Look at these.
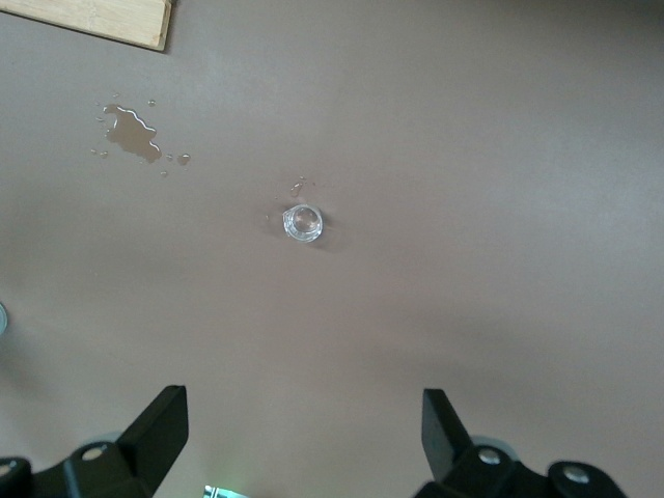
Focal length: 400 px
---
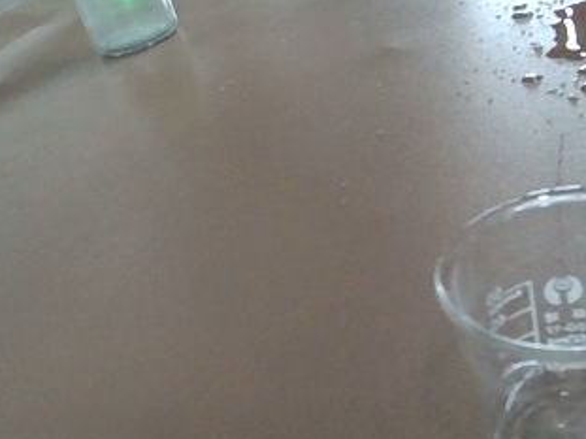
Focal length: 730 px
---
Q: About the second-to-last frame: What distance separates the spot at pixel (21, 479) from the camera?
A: 3.8 in
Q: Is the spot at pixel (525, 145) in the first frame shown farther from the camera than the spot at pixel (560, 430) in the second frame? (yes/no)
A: Yes
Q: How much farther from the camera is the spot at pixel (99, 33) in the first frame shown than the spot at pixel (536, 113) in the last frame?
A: 8.3 in
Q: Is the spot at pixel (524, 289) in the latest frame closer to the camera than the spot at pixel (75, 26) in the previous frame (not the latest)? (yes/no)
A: Yes
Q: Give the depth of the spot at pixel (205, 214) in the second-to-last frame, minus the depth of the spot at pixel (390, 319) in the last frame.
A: 13.9 in
